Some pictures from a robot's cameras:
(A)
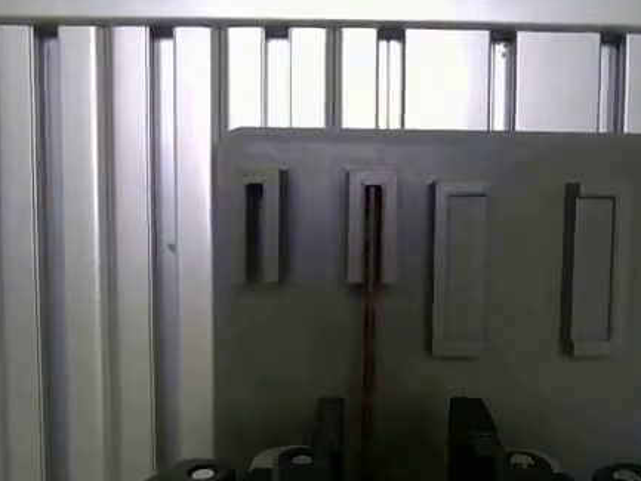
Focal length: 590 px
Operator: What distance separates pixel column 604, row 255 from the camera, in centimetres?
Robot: It's roughly 19.1 centimeters from the lens.
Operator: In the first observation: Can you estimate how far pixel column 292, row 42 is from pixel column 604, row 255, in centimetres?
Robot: ~12.8 centimeters
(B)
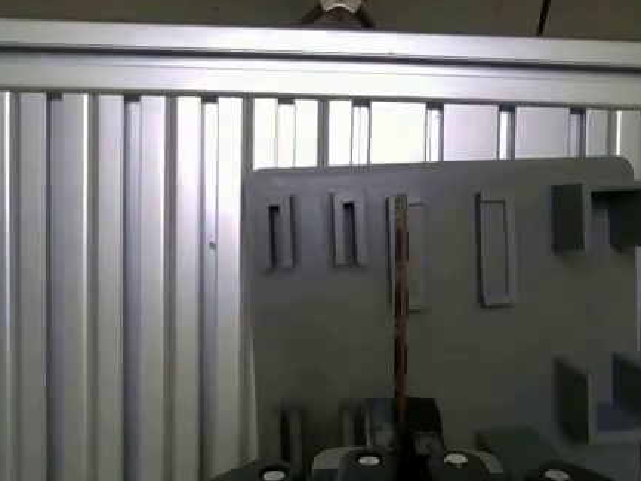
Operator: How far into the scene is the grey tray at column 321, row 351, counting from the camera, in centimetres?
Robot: I'd say 30.5 centimeters.
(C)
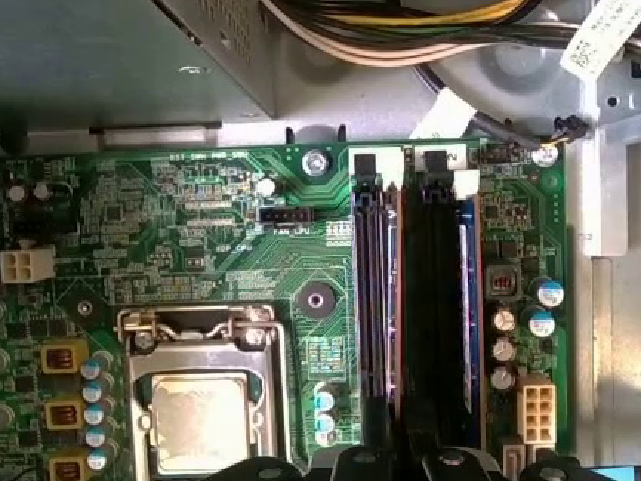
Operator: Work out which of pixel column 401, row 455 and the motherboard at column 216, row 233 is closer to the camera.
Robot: The nearer one is pixel column 401, row 455.
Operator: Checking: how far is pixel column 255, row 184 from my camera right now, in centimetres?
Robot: Roughly 18.7 centimeters from the viewpoint.
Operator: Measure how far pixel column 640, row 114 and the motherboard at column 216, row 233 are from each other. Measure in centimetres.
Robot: Somewhere around 13.3 centimeters.
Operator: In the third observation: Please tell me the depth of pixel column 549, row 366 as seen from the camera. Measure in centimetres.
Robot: Roughly 18.3 centimeters from the viewpoint.
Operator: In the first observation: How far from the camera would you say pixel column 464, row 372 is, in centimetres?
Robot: I'd estimate 20.0 centimeters.
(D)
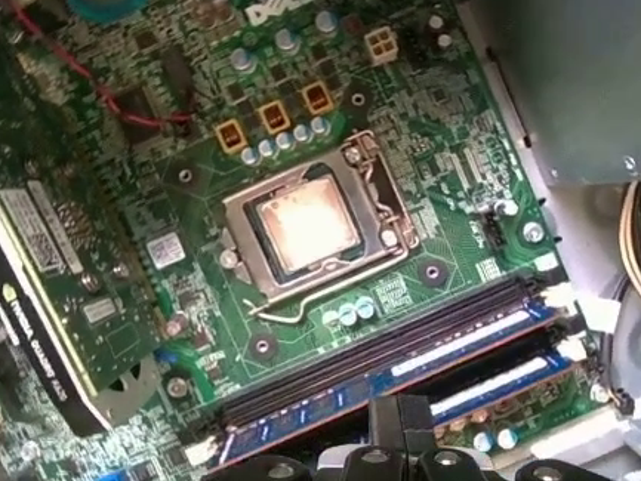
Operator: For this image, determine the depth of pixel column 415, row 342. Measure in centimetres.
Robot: That's 23.1 centimeters.
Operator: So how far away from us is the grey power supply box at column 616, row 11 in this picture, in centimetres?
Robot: About 13.9 centimeters.
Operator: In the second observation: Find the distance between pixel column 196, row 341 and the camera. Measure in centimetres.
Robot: Pixel column 196, row 341 sits about 31.1 centimeters away.
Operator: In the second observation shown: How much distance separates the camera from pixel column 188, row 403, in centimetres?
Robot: It's 31.3 centimeters away.
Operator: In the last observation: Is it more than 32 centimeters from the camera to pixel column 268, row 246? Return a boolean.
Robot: false
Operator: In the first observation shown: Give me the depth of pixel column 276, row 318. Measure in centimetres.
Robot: 20.0 centimeters, roughly.
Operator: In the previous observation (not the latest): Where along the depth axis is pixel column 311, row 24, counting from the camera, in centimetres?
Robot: Its depth is about 17.2 centimeters.
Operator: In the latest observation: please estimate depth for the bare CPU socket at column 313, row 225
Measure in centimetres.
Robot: It's 23.1 centimeters away.
